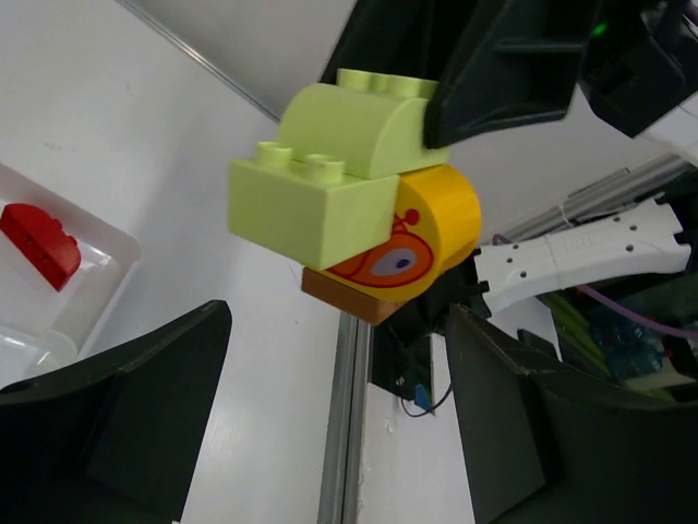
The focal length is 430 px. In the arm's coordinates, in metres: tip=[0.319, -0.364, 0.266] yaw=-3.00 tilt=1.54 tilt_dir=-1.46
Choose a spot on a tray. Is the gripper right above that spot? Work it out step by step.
Tray: pixel (39, 308)
Spot straight below the gripper: (331, 313)
Error right in the picture ≈ -0.075 m
Error up in the picture ≈ 0.080 m
Picture right, in the arm's axes = (cos(yaw), sin(yaw)) = (cos(-3.00), sin(-3.00)) = (-0.990, -0.141)
Picture up, in the arm's axes = (-sin(yaw), cos(yaw)) = (0.141, -0.990)
Move = error right · picture right + error up · picture up = -0.075 · (-0.990, -0.141) + 0.080 · (0.141, -0.990) = (0.086, -0.069) m
Target = tip + move = (0.319, -0.364) + (0.086, -0.069) = (0.405, -0.433) m
Length of the move = √(0.086² + (-0.069)²) = 0.110 m
Lined up (within 0.02 m)? 0.110 ≥ 0.02, so no
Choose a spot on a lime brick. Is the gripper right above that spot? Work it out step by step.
Lime brick: pixel (319, 215)
Spot straight below the gripper: (331, 313)
Error right in the picture ≈ -0.041 m
Error up in the picture ≈ -0.012 m (measured parallel to the ground, though from here the point appears above the landing spot)
Picture right, in the arm's axes = (cos(yaw), sin(yaw)) = (cos(-3.00), sin(-3.00)) = (-0.990, -0.141)
Picture up, in the arm's axes = (-sin(yaw), cos(yaw)) = (0.141, -0.990)
Move = error right · picture right + error up · picture up = -0.041 · (-0.990, -0.141) + (-0.012) · (0.141, -0.990) = (0.039, 0.018) m
Target = tip + move = (0.319, -0.364) + (0.039, 0.018) = (0.358, -0.346) m
Length of the move = √(0.039² + 0.018²) = 0.043 m
Lined up (within 0.02 m)? 0.043 ≥ 0.02, so no
